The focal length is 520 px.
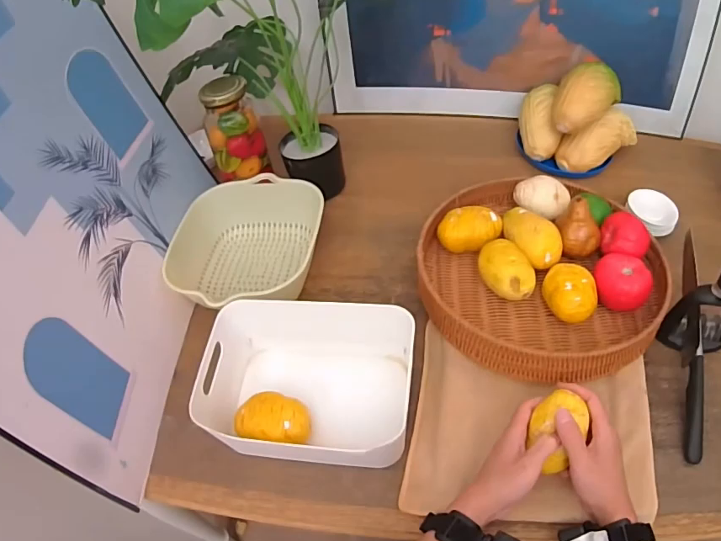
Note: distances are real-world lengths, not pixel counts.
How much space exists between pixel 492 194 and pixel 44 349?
65.6 cm

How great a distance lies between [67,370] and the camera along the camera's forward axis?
517mm

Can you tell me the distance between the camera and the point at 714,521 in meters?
0.46

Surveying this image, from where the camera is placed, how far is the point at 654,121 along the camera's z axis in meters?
0.89

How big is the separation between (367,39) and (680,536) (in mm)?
928

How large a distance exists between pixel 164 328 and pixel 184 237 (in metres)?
0.14

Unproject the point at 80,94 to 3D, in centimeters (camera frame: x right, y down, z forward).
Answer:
(-37.1, -23.5, 58.1)

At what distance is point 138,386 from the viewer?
2.007ft

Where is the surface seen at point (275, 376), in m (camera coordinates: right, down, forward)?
(-0.107, 0.130, 0.629)

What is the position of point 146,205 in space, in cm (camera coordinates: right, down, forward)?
(-30.2, -9.6, 68.5)

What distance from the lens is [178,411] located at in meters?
0.63

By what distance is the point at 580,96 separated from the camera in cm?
76.2

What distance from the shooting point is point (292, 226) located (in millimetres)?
728

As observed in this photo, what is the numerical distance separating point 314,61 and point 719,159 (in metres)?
0.81

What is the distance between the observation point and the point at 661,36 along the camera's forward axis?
0.75 m

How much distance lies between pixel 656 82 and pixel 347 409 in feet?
2.67

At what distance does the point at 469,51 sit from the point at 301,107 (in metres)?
0.34

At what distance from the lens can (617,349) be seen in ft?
1.85
